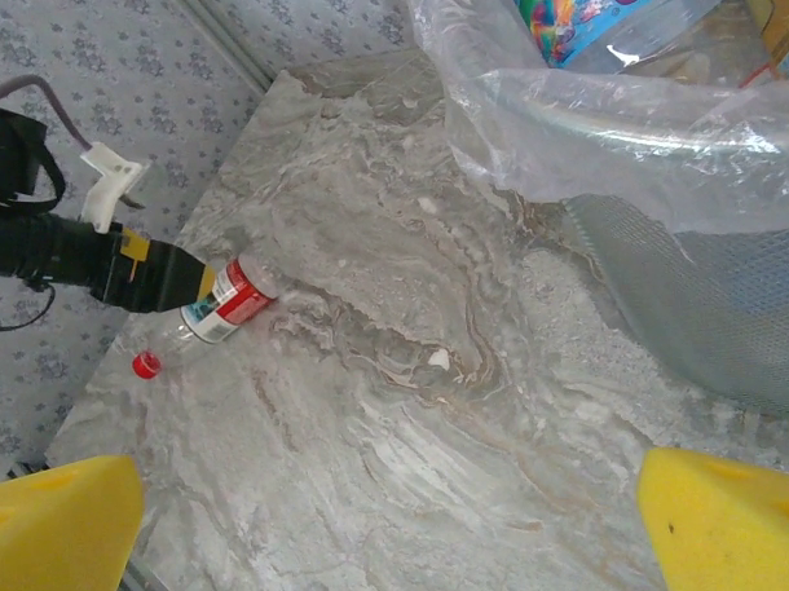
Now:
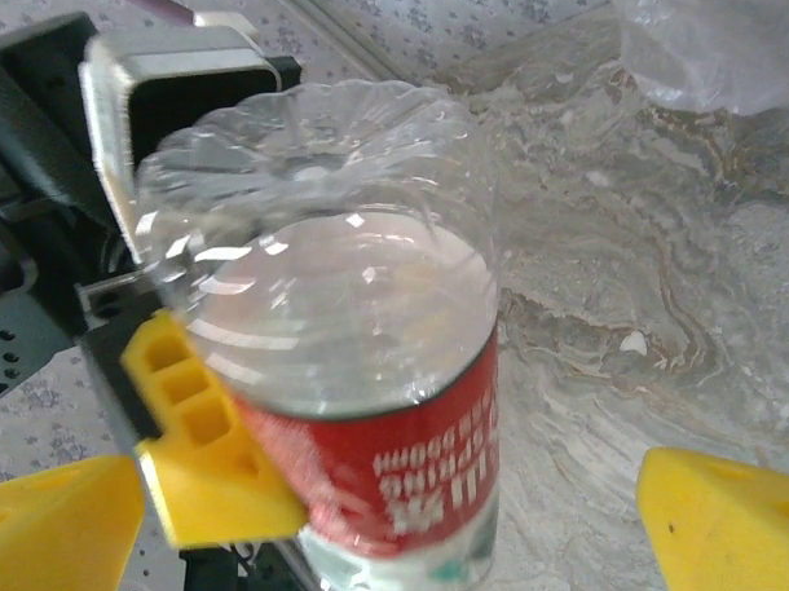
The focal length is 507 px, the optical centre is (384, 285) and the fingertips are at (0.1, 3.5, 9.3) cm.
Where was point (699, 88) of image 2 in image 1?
[498, 171]
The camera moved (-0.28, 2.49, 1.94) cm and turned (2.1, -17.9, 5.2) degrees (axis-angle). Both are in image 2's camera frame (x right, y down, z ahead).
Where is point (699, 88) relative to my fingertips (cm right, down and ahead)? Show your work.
Same point in image 1: (498, 171)
Lens distortion: small
With the camera's turn undone = (498, 171) rotated by (-2.1, 17.9, -5.2) degrees = (669, 158)
Parallax in y = 158 - 88 = 70 px
Pixels from centre = 158 - 285 = -127 px
Depth = (focal length · move down - pixels from centre · move ahead) / parallax = (507 · 2.49 - (-127) · 1.94) / 70 = (1262.43 - (-246.38)) / 70 = 1508.81 / 70 = 21.6 cm
Right of the camera ≈ 13.6 cm
Down from the camera ≈ -8.5 cm
From the fingertips = (right, down, depth) - fingertips = (13.6, -8.5, 21.6) - (0.1, 3.5, 9.3) = (13.5, -12.0, 12.3) cm
Between the fingers? no
